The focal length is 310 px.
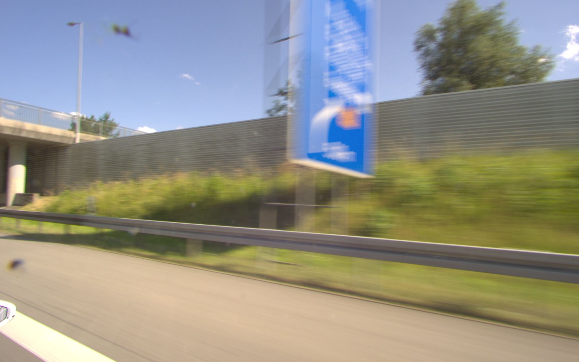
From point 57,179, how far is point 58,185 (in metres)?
0.48

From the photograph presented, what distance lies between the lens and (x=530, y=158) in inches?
359

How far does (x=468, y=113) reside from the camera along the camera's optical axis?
10.5m

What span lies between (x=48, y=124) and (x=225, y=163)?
51.4ft

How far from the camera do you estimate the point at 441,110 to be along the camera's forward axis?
10.9 m

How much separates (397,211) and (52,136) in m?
24.2

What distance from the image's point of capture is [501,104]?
10.1 m

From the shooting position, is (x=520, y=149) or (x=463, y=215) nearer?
(x=463, y=215)

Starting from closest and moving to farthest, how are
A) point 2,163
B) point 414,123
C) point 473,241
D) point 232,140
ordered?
point 473,241 → point 414,123 → point 232,140 → point 2,163

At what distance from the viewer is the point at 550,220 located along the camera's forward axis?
698 cm

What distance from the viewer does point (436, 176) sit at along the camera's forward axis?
30.5ft

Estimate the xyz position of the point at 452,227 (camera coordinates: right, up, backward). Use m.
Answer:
(4.08, -1.11, -7.72)

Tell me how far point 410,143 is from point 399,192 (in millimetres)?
2531

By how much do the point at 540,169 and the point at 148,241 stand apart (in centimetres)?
1168

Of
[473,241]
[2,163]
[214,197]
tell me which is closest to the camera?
[473,241]

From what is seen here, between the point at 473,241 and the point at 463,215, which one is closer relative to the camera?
the point at 473,241

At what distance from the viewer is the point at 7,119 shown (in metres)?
19.8

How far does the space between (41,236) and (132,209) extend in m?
4.59

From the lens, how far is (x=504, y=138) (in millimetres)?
9997

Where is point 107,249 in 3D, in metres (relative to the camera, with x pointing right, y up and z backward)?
(-4.60, -1.67, -7.79)

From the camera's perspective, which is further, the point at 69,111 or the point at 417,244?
the point at 69,111

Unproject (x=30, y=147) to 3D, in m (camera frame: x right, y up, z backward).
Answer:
(-21.01, 2.62, -25.07)

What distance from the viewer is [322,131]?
730 cm
